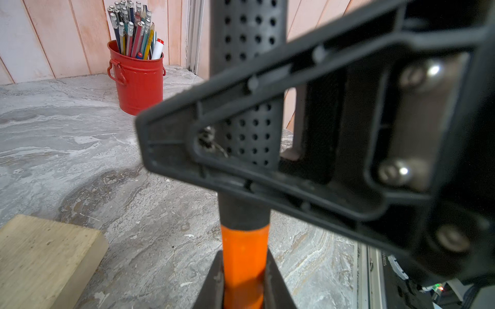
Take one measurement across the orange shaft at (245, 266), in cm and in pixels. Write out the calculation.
Real size ~ 1.8 cm
Endpoints: (223, 267), (265, 266)
Apparent size = sqrt((265 - 223)**2 + (267 - 266)**2) = 42 px
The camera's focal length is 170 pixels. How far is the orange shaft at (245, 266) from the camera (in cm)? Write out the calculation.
Depth = focal length * real size / apparent size = 170 * 1.8 / 42 = 7.3 cm
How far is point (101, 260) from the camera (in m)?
0.197
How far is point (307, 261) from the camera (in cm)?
26.8
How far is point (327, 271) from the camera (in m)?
0.266
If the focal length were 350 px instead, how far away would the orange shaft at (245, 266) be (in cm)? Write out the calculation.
Depth = focal length * real size / apparent size = 350 * 1.8 / 42 = 15.0 cm
